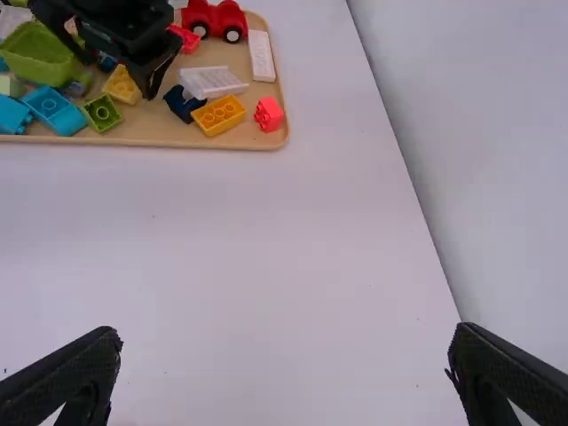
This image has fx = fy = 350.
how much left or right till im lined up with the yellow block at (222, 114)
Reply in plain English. About 8 cm to the left, I think.
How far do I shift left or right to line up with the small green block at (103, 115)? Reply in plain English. Roughly 21 cm to the left.
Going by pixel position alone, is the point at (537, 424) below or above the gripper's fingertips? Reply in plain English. The point at (537, 424) appears below the gripper's fingertips in the picture.
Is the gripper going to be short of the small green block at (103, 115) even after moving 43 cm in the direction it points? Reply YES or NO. NO
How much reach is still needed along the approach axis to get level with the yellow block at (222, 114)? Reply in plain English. Close to 38 cm.
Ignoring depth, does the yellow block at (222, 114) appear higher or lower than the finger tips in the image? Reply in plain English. In the image, the yellow block at (222, 114) appears higher than the finger tips.
